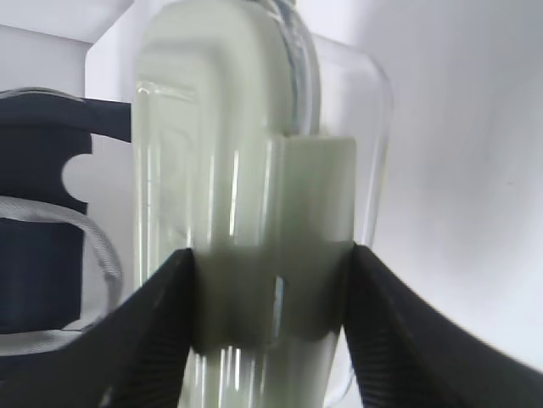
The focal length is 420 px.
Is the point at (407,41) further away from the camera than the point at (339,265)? Yes.
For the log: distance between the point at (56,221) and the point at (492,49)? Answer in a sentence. The actual distance between the point at (56,221) and the point at (492,49) is close to 27.0 centimetres.
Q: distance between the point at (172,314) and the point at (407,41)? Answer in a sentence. The distance separating the point at (172,314) and the point at (407,41) is roughly 18.7 centimetres.
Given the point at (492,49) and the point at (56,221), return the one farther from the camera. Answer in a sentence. Comparing the point at (492,49) with the point at (56,221), the object at greater depth is the point at (56,221).
